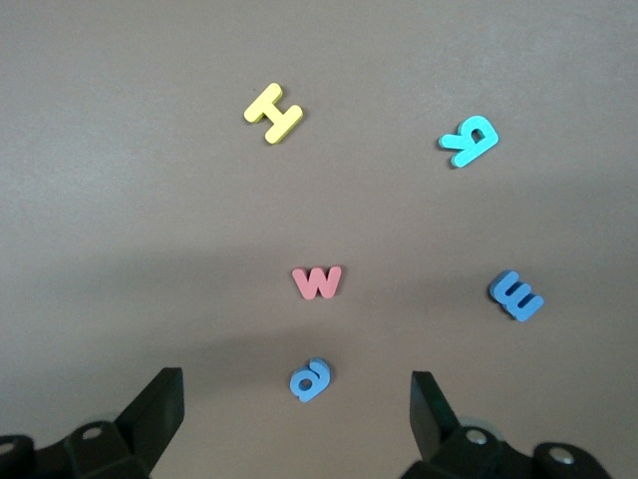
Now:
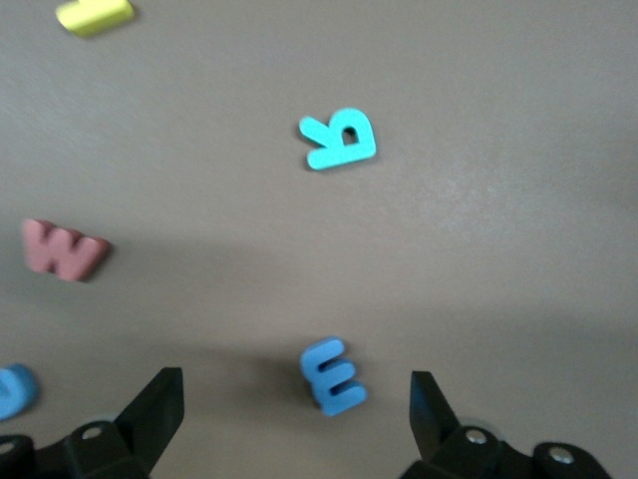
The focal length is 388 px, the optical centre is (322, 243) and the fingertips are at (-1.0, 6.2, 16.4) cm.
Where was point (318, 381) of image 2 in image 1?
[508, 302]
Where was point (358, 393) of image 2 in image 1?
[537, 300]
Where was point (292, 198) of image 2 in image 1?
[450, 190]
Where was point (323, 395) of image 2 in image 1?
[515, 309]
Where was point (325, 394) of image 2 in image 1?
[516, 308]
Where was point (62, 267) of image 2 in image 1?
[323, 291]
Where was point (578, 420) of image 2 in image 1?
out of view
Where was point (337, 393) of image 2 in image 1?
[523, 305]
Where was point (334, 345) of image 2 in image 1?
[512, 275]
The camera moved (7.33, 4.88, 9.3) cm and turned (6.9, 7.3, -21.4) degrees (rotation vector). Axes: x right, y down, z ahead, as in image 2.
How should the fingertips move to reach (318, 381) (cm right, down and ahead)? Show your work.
Same point in image 1: (508, 302)
Lens distortion: small
Without the rotation = (508, 302) rotated by (-6.9, -7.3, 21.4) degrees = (415, 401)
Shift in x = 415 - 318 = 97 px
Pixels from centre = 415 - 322 = 93 px
Depth = (focal length * move right - pixels from centre * move ahead) / shift = (388 * 7.33 - 93 * 9.3) / 97 = (2844.04 - 864.9) / 97 = 1979.14 / 97 = 20.4 cm
Right of the camera = (x - centre x) * depth / focal length = (318 - 322) * 20.4 / 388 = -0.2 cm
Down from the camera = (y - centre y) * depth / focal length = (381 - 243) * 20.4 / 388 = 7.3 cm
Offset = (right, down, depth) - fingertips = (-0.2, 7.3, 20.4) - (-1.0, 6.2, 16.4) = (0.8, 1.1, 4.0) cm
Between the fingers? no
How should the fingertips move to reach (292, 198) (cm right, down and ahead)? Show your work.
Same point in image 1: (450, 190)
Lens distortion: small
Without the rotation = (450, 190) rotated by (-6.9, -7.3, 21.4) degrees = (399, 277)
Shift in x = 399 - 292 = 107 px
Pixels from centre = 399 - 322 = 77 px
Depth = (focal length * move right - pixels from centre * move ahead) / shift = (388 * 7.33 - 77 * 9.3) / 107 = (2844.04 - 716.1) / 107 = 2127.94 / 107 = 19.9 cm
Right of the camera = (x - centre x) * depth / focal length = (292 - 322) * 19.9 / 388 = -1.5 cm
Down from the camera = (y - centre y) * depth / focal length = (198 - 243) * 19.9 / 388 = -2.3 cm
Offset = (right, down, depth) - fingertips = (-1.5, -2.3, 19.9) - (-1.0, 6.2, 16.4) = (-0.5, -8.5, 3.5) cm
Between the fingers? no
